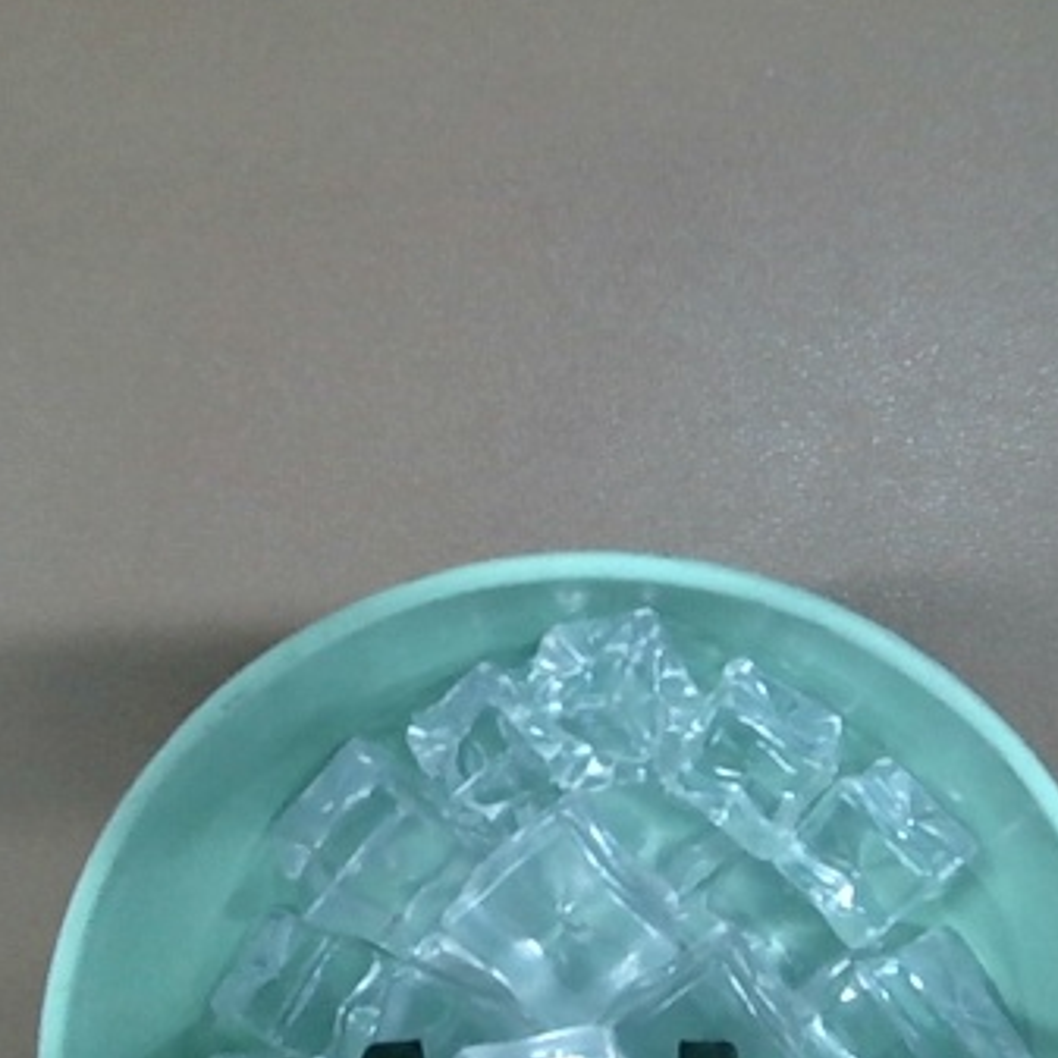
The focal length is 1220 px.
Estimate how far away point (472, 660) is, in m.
0.161
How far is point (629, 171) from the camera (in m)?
0.188
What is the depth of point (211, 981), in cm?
16.2
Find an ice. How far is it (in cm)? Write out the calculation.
Position in the image: (877, 852)
Edges: (818, 906), (929, 795)
Apparent span = √((929 - 818)² + (906 - 795)²) = 157 px
True span ≈ 2.1 cm
Depth = focal length · true span / apparent span = 1220 · 2.1 / 157 = 16.3 cm
